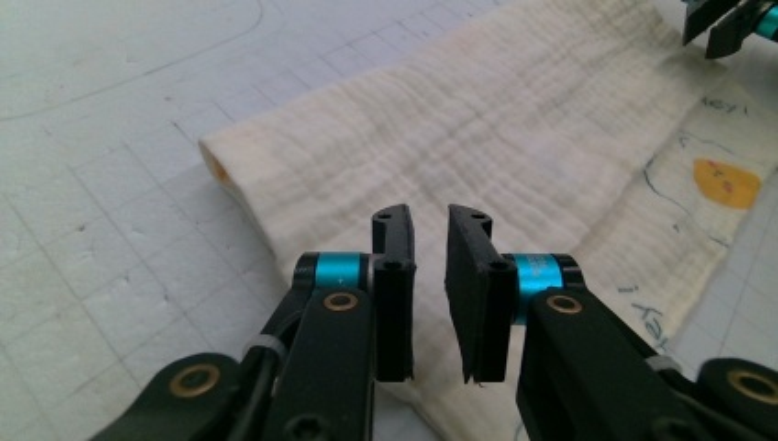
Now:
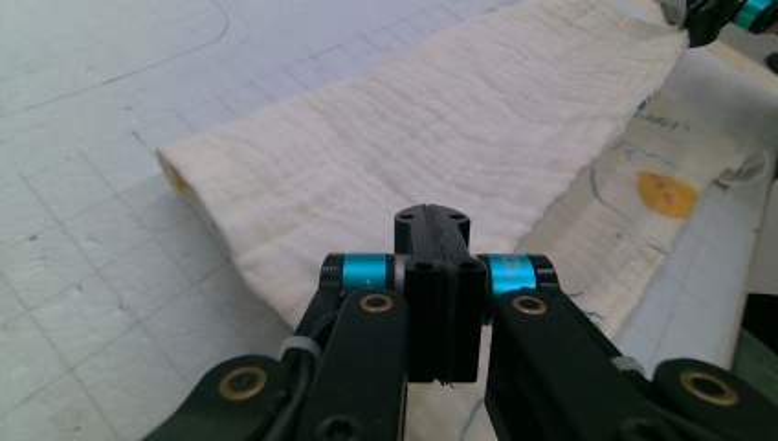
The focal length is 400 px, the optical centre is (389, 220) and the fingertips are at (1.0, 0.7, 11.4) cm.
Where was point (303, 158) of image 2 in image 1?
[342, 153]
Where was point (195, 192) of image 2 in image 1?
[235, 183]
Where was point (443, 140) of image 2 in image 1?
[481, 139]
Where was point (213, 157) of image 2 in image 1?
[253, 148]
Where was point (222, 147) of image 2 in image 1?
[262, 140]
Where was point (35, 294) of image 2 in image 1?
[85, 284]
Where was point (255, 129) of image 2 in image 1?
[294, 120]
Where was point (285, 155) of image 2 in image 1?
[324, 149]
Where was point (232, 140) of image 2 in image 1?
[271, 129]
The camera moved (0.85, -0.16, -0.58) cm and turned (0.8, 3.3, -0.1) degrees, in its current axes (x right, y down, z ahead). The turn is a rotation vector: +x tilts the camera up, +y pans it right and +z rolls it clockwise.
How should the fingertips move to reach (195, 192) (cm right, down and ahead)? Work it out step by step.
In image 1: (235, 183)
Lens distortion: small, but the parallax is too slight for a reliable depth
Depth by eye ≈ 14.3 cm
Right of the camera = (x - centre x) · depth / focal length = (195 - 389) · 14.3 / 400 = -6.9 cm
Down from the camera = (y - centre y) · depth / focal length = (192 - 220) · 14.3 / 400 = -1.0 cm
From the fingertips = (right, down, depth) - fingertips = (-6.9, -1.0, 14.3) - (1.0, 0.7, 11.4) = (-7.9, -1.7, 2.9) cm
Would closing now pinch that exact spot? no
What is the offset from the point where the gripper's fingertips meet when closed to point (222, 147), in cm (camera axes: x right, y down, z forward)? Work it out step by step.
In image 1: (262, 140)
Lens distortion: small
With the camera's turn undone = (262, 140) rotated by (-0.8, -3.3, 0.1) degrees = (237, 144)
Disparity in x = 237 - 222 = 15 px
Pixels from centre = 237 - 389 = -152 px
Depth = (focal length · move right - pixels from centre · move ahead) / disparity = (400 · 0.85 - (-152) · (-0.58)) / 15 = (340 - 88.16) / 15 = 251.84 / 15 = 16.8 cm
Right of the camera = (x - centre x) · depth / focal length = (222 - 389) · 16.8 / 400 = -7.0 cm
Down from the camera = (y - centre y) · depth / focal length = (147 - 220) · 16.8 / 400 = -3.1 cm
From the fingertips = (right, down, depth) - fingertips = (-7.0, -3.1, 16.8) - (1.0, 0.7, 11.4) = (-8.0, -3.8, 5.4) cm
Would closing now pinch that exact spot? no
